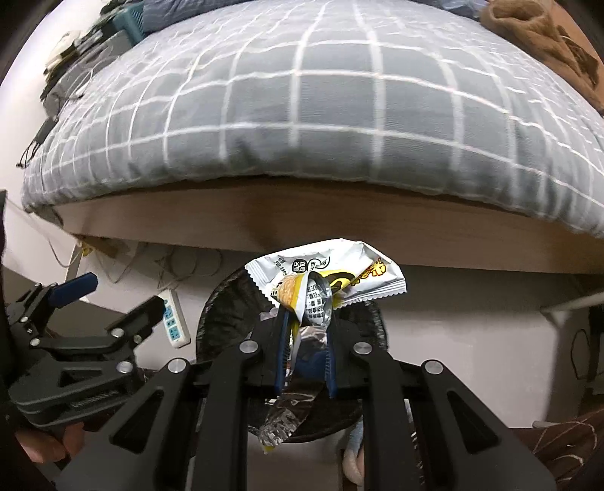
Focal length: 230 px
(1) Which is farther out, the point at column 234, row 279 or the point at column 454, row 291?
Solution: The point at column 454, row 291.
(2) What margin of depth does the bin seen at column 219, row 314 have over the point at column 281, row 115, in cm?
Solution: 18.8 centimeters.
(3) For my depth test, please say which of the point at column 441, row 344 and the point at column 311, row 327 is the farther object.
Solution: The point at column 441, row 344.
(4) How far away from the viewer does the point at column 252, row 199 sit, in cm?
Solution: 21.6 centimeters.
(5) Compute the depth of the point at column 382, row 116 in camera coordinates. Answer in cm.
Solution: 11.4 centimeters.
